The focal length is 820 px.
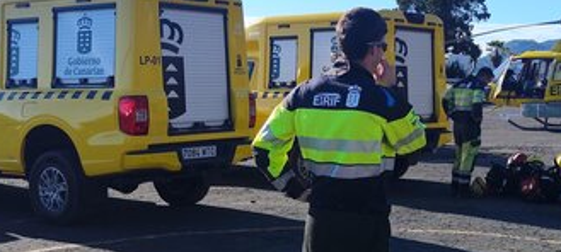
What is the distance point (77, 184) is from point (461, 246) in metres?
3.90

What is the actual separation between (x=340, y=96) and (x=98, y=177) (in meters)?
5.66

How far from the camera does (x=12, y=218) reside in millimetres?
9548

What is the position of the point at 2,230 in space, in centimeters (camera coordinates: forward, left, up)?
(881, 277, -107)

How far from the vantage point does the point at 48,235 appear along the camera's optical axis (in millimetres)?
8456

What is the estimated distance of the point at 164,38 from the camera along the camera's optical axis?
8886mm

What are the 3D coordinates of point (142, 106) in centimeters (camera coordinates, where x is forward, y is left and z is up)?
(841, 133, 19)

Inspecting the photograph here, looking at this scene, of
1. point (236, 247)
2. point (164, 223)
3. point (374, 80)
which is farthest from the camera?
point (164, 223)

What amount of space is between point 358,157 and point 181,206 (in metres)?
6.96

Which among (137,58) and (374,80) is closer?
(374,80)

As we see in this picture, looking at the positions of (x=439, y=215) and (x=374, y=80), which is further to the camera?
(x=439, y=215)

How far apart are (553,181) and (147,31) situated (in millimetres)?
5062

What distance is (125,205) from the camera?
10.5m

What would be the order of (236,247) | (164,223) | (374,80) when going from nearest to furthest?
(374,80) < (236,247) < (164,223)

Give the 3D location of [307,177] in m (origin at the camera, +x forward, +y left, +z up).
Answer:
(3.66, -0.12, -0.23)

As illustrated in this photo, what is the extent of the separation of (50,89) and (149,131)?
1.30m

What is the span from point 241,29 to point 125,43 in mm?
1599

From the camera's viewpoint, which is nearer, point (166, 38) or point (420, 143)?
point (420, 143)

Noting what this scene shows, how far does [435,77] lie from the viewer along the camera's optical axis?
12494 millimetres

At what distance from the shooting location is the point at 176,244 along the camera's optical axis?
7.92 metres

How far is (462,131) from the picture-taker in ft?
34.3

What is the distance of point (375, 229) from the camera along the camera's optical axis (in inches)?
134

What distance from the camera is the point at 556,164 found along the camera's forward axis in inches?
398
